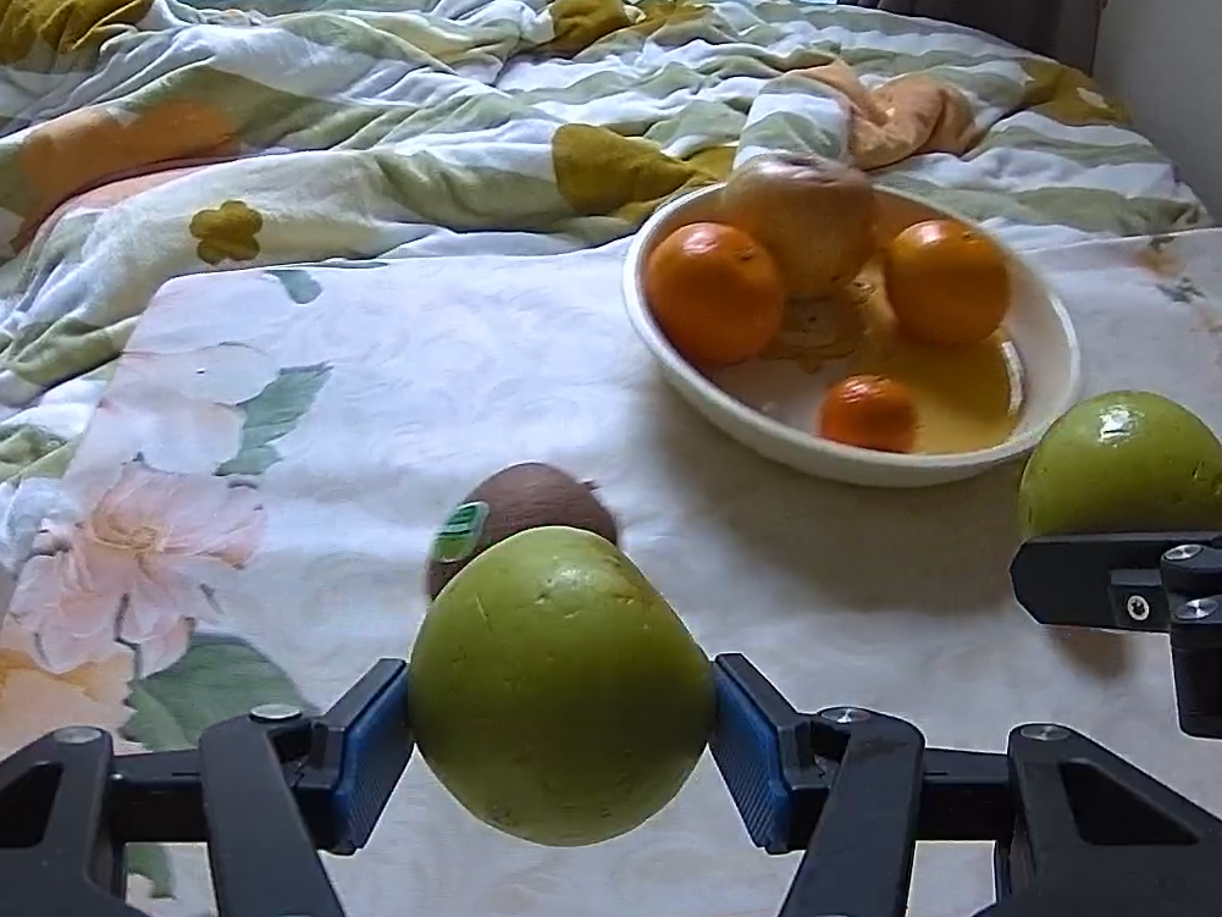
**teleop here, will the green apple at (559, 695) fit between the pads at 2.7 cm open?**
Nope.

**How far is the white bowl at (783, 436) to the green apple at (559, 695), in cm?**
19.8 cm.

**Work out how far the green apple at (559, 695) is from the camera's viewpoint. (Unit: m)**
0.117 m.

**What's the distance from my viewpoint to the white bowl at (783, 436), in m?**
0.297 m.

